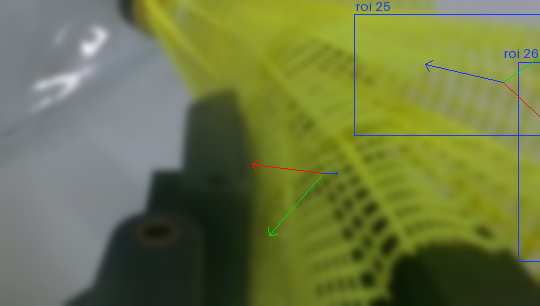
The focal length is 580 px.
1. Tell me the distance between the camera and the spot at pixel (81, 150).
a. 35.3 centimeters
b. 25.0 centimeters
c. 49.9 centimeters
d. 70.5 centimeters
b
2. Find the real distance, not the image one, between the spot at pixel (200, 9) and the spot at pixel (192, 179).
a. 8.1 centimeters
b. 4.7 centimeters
b
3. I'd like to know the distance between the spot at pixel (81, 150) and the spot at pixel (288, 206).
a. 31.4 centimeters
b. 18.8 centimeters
b
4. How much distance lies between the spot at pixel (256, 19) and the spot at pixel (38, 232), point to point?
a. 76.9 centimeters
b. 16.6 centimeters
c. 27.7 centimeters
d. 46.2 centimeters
b
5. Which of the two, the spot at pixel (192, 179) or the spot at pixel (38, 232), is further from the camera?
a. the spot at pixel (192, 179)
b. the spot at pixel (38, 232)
b
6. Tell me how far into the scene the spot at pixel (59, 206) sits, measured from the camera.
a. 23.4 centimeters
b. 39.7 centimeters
a
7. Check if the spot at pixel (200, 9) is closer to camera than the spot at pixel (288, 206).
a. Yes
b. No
b
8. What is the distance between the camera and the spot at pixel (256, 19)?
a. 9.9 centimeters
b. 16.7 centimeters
a
